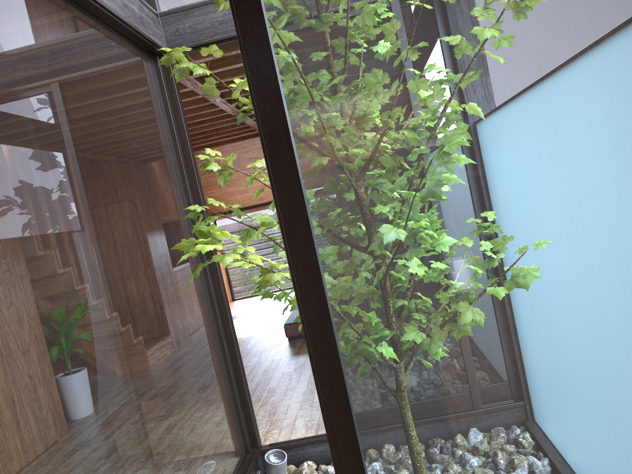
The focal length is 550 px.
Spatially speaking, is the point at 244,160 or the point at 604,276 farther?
the point at 244,160

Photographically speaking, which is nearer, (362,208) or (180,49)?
(362,208)

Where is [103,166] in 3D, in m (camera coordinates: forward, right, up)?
(2.10, -0.85, 0.28)

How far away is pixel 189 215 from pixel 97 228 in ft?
1.05

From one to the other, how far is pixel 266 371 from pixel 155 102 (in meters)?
2.64

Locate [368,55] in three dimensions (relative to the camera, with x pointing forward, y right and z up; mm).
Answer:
(906, 73, 305)

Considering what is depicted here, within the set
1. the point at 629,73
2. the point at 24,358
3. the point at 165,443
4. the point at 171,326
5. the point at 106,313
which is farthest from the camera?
the point at 171,326

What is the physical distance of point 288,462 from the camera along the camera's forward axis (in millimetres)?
3117

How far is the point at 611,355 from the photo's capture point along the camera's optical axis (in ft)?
3.01

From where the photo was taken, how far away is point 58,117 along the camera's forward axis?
1844mm

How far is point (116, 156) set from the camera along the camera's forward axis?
2.23 m

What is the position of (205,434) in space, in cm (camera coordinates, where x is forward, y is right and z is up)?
(254, -55, -90)

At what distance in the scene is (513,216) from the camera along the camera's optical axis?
91 cm

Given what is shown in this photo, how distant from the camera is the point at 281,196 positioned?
92 centimetres

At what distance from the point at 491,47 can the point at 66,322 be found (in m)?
1.40

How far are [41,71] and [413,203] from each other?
4.83 feet

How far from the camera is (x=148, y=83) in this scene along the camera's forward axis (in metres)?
2.78

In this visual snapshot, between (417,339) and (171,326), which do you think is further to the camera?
(171,326)

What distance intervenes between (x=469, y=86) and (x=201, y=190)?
2.35m

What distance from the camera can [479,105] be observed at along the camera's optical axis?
90cm

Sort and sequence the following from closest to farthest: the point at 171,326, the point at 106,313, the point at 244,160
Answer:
the point at 106,313 → the point at 171,326 → the point at 244,160

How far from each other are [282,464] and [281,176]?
2380 millimetres

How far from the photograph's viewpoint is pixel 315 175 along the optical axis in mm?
928
